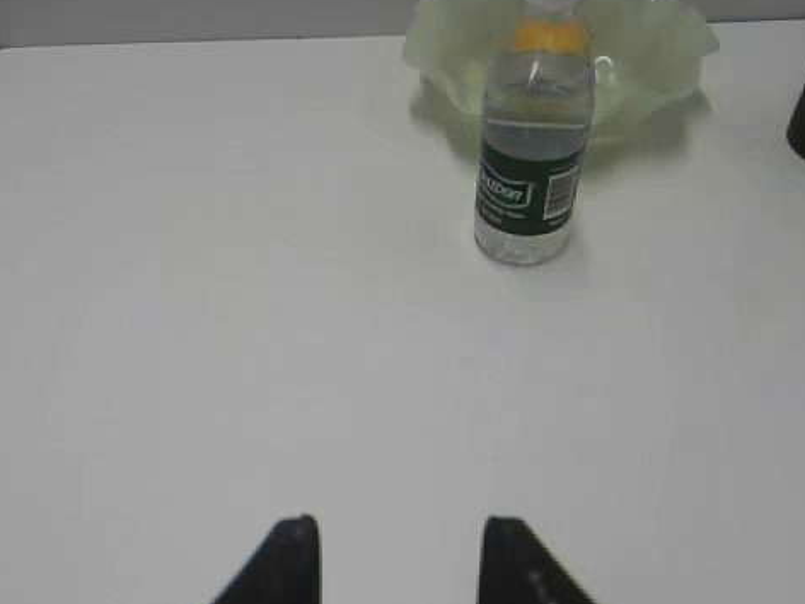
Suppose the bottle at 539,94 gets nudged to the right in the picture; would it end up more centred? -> No
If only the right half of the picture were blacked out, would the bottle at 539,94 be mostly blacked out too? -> Yes
